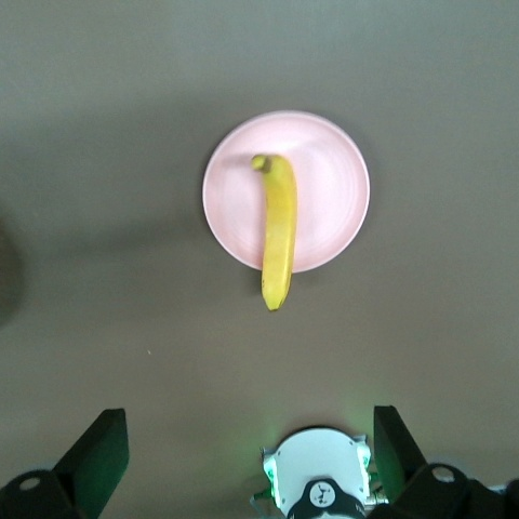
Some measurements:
After a 20 centimeters push forward along its pointing axis, is the end effector still shy of the plate at (330, 168)?

yes

After a 20 centimeters push forward along its pointing axis, is the end effector still shy of the banana at (274, 167)?

yes

How far left or right should I steer the arm to line up with the banana at (274, 167), in centimeters?

right by 0.9 centimeters

Would you say the plate at (330, 168) is left or right of the gripper?

right

Point the gripper at the banana at (274, 167): going by the camera picture, up or down?

up

